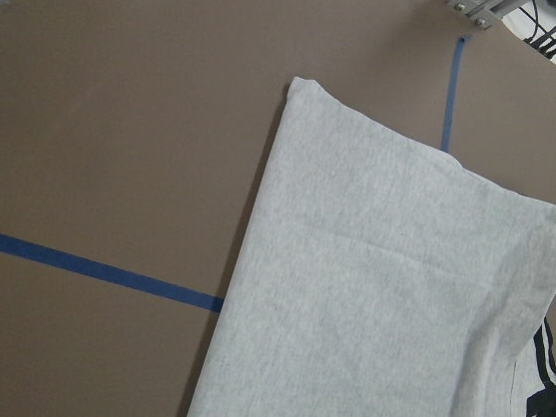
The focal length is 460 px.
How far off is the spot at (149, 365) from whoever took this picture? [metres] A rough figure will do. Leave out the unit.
0.30
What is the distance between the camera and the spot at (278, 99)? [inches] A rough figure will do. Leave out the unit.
15
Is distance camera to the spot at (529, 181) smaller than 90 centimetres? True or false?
True
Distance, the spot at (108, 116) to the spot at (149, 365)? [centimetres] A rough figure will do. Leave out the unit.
17
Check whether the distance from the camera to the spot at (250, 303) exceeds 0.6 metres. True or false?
False
